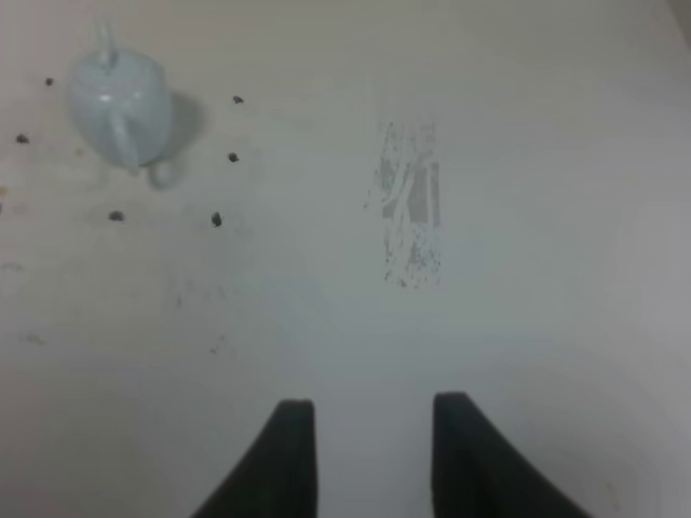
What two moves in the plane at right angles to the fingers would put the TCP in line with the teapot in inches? left 6.1 in / up 0.2 in
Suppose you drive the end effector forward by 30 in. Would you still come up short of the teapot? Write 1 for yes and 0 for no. 0
